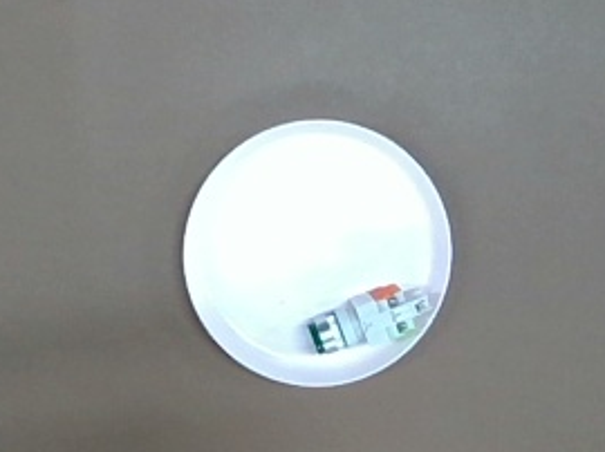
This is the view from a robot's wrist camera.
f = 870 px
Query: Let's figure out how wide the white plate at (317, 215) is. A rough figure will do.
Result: Roughly 19 cm.
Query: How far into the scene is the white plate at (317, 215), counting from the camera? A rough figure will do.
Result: Roughly 61 cm.
